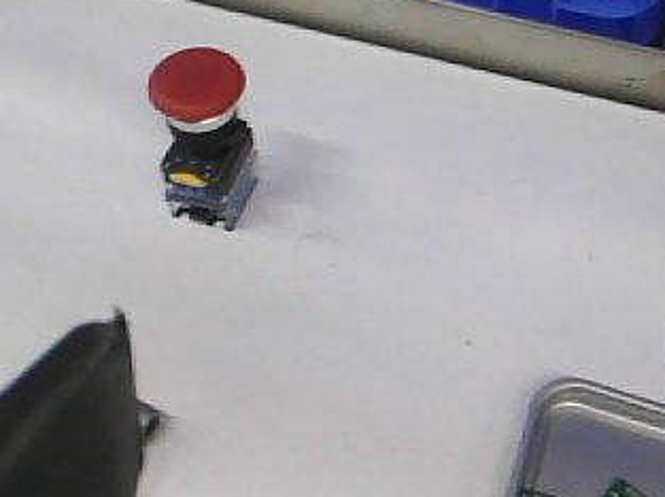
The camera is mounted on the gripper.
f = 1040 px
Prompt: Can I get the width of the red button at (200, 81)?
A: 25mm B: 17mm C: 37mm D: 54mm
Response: C

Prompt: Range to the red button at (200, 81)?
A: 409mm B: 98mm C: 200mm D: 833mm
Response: A

